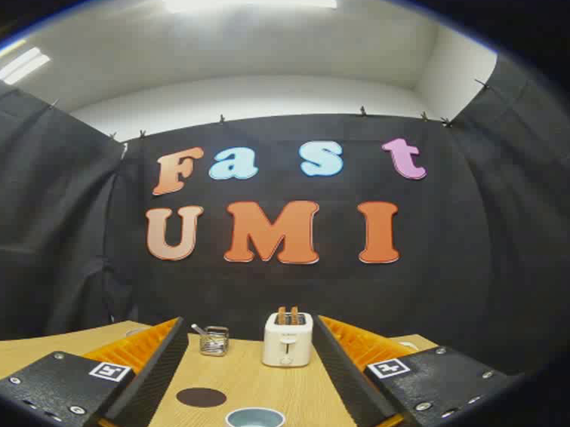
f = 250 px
the white toaster at (x=287, y=339) z distance from camera (millimeters): 573
the dark round coaster at (x=201, y=396) depth from viewpoint (millimeters): 396
camera depth of pixel (x=134, y=289) (millimeters): 1097
camera range to pixel (x=383, y=151) (millimeters): 1105
pixel (x=243, y=303) vs pixel (x=112, y=79) nearer: pixel (x=243, y=303)
Distance (pixel (x=82, y=307), the dark round coaster at (x=201, y=396)) (millimeters): 1039
pixel (x=309, y=215) distance from the white toaster at (x=287, y=339) (millimeters): 620
pixel (x=190, y=240) camera distance (millimeters): 1126
